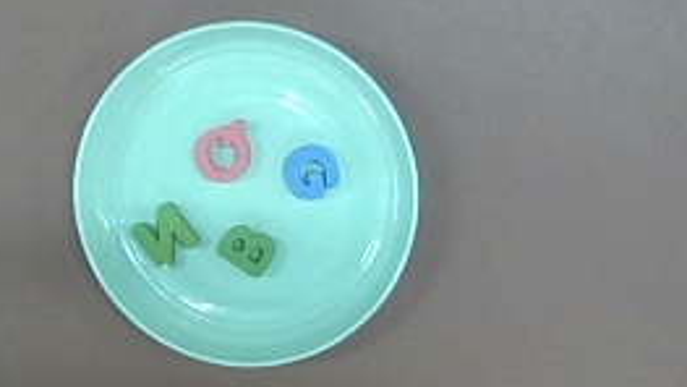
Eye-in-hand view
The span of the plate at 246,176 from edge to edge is 0.20 metres.
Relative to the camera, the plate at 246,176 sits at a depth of 0.60 metres.
